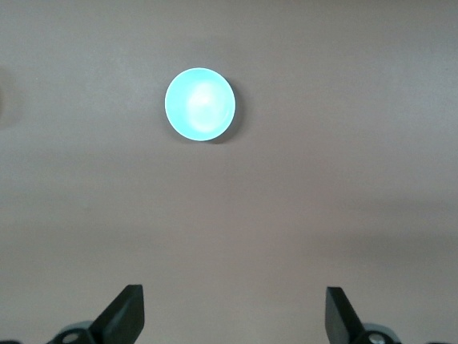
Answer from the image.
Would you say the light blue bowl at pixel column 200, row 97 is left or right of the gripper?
left
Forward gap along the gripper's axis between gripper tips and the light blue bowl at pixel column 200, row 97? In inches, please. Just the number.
16.1
